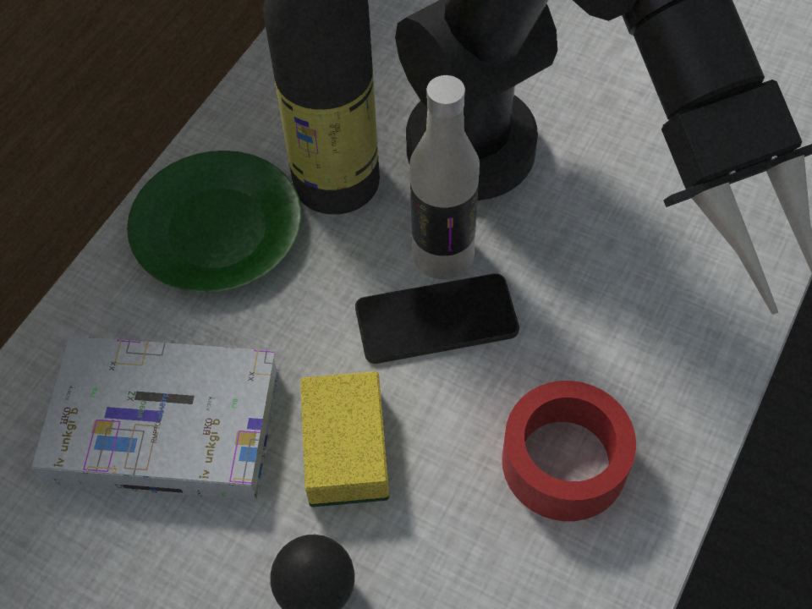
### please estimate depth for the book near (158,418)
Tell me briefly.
About 0.950 m.

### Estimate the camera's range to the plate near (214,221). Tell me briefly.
The depth is 1.095 m.

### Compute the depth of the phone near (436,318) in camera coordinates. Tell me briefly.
1.027 m.

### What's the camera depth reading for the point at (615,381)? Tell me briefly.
Estimated at 0.998 m.

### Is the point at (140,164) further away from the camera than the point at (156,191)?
yes

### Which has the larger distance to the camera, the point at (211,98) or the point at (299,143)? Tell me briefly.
The point at (211,98) is further away.

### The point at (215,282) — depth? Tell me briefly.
The point at (215,282) sits about 1.045 m away.

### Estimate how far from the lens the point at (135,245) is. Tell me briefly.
1.064 m or so.

